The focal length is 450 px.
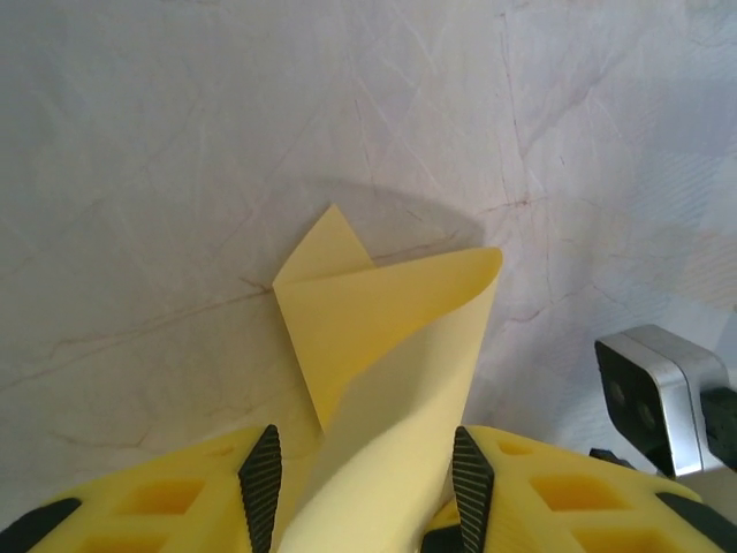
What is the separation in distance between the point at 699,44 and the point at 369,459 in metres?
0.227

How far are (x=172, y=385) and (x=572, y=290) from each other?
0.171m

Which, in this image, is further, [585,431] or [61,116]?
[585,431]

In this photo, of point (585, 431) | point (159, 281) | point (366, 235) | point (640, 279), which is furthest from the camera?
point (585, 431)

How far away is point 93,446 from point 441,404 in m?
0.097

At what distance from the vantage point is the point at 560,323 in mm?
202

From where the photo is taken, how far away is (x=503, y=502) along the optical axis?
63 mm

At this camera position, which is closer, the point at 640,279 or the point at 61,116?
the point at 61,116

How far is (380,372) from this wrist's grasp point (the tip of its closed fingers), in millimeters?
31

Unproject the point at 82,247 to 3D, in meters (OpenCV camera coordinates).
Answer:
(-0.045, -0.005, 0.072)

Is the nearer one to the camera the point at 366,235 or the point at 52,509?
the point at 52,509

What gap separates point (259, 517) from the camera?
7.7 centimetres

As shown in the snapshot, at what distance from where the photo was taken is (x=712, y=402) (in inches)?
5.40

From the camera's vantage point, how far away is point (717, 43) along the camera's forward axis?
0.214 meters

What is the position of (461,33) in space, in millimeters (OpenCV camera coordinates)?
(24, -59, 108)

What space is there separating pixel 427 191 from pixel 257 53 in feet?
0.183

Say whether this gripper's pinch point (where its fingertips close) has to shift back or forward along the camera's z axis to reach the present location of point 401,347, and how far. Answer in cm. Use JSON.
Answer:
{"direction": "forward", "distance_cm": 3.0}

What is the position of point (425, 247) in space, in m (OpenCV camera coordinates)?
(0.018, -0.009, 0.125)

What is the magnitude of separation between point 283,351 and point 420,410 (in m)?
0.054

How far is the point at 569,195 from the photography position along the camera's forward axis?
169 millimetres

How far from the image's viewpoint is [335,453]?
0.398ft

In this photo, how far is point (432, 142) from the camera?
0.114 m

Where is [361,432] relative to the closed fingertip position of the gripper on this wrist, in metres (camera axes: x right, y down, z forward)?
(-0.001, 0.008, 0.032)

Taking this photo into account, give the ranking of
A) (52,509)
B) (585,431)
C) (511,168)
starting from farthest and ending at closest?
1. (585,431)
2. (511,168)
3. (52,509)

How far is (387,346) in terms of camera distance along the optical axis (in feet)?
0.394

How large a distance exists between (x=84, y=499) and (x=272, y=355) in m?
0.047

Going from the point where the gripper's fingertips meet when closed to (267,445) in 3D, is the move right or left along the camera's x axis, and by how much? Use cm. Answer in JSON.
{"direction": "left", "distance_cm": 1.8}
